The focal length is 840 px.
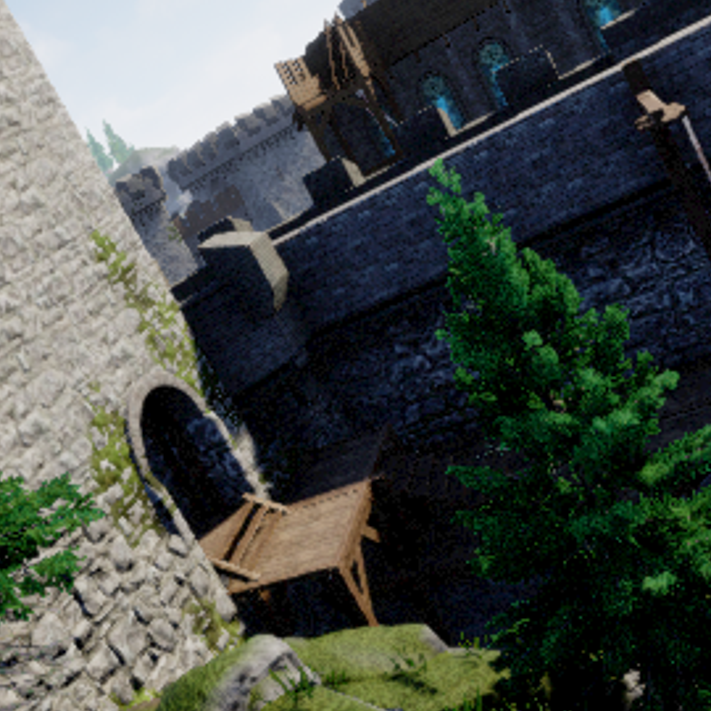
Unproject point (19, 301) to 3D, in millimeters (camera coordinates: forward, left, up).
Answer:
(14376, 6094, 980)

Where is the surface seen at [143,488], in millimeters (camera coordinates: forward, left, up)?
(15717, 4129, -2572)

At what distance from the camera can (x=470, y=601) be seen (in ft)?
62.1

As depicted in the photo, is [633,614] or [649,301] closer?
[633,614]

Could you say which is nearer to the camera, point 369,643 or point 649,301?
point 369,643

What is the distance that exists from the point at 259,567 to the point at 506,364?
7.89m

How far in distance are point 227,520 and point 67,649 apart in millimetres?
7117

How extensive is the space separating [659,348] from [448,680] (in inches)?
447

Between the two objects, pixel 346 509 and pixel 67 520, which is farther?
pixel 346 509

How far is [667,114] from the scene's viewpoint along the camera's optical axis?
1708 centimetres

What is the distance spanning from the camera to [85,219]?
1731 cm

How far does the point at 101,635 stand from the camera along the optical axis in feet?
40.8

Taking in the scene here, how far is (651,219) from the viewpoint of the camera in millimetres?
20995

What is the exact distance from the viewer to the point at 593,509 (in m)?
11.0

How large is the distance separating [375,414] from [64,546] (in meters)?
12.4

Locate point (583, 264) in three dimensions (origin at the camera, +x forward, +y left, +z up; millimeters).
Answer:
(21432, -5085, 2121)

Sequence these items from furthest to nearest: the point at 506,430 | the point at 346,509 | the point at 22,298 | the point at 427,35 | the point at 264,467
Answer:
the point at 427,35, the point at 264,467, the point at 346,509, the point at 22,298, the point at 506,430

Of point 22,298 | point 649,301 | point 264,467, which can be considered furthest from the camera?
point 649,301

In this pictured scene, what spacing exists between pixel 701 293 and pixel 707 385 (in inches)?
89.0

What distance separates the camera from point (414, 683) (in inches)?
540

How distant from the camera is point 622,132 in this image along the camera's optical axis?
65.4ft

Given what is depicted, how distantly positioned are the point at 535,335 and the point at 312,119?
102 ft

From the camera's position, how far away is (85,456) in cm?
1449
